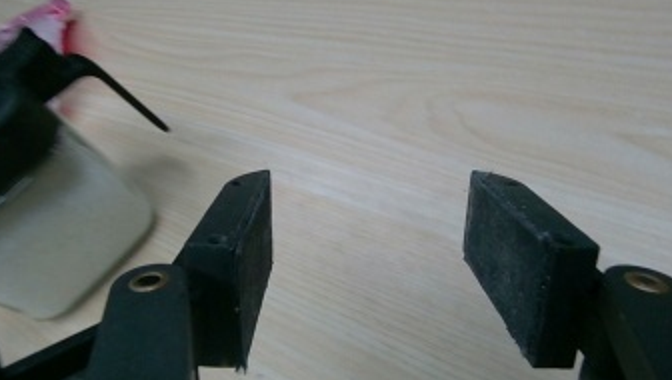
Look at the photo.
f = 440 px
| camera-to-point at [319, 365] distance | 15.9 cm. |
| the point at [191, 251]-to-point at [125, 165] depth gap | 17.8 cm. |
| estimated depth of the point at [121, 29] | 34.4 cm. |
| nearest pick (the point at [377, 221], the point at [277, 9]) | The point at [377, 221]. |
| the point at [277, 9] ↔ the point at [319, 365] distance | 24.0 cm. |
